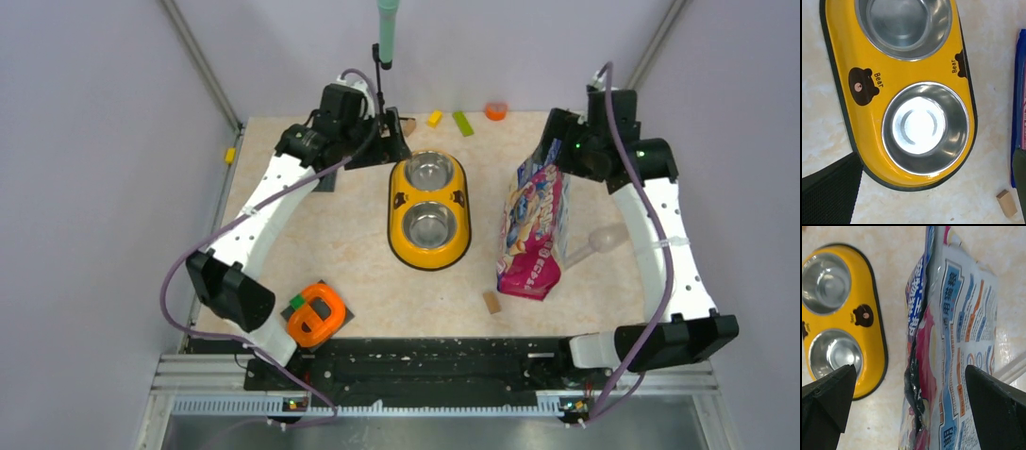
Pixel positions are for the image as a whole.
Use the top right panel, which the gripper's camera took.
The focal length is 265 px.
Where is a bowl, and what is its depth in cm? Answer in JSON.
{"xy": [842, 48], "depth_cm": 35.6}
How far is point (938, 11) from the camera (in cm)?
40.0
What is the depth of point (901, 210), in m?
0.431
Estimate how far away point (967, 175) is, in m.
0.479
